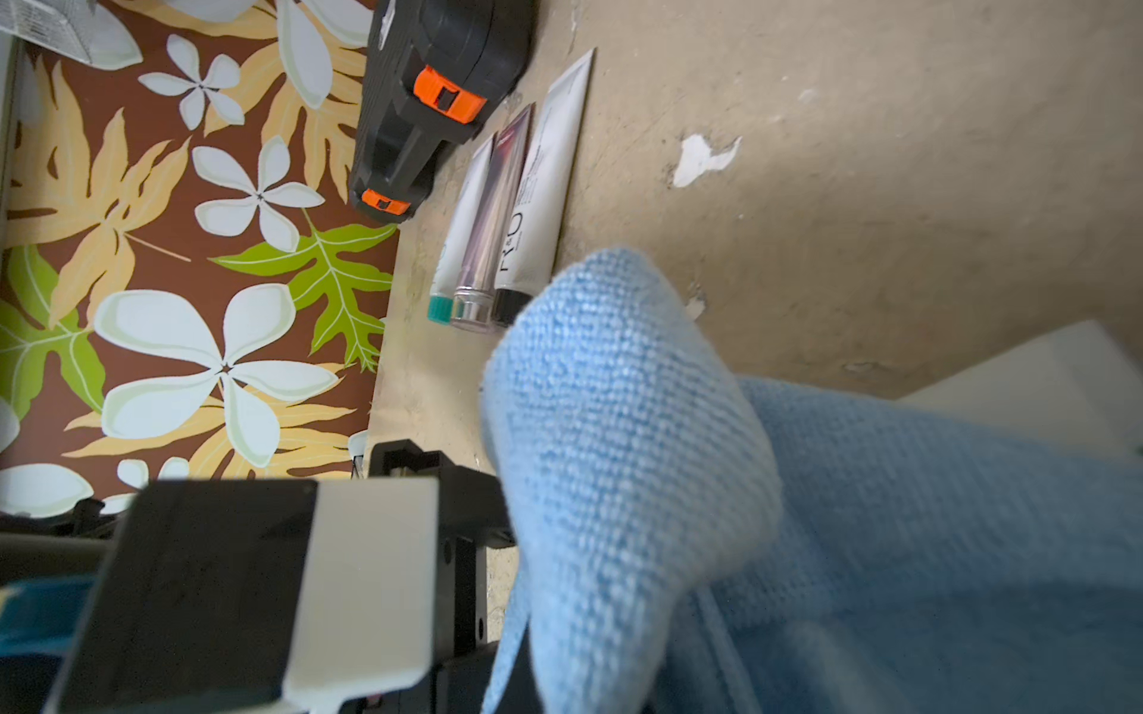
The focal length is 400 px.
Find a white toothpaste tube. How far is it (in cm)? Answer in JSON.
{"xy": [442, 288], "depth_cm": 33.4}
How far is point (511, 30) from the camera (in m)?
0.29
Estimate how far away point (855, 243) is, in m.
0.12
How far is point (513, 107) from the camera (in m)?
0.33
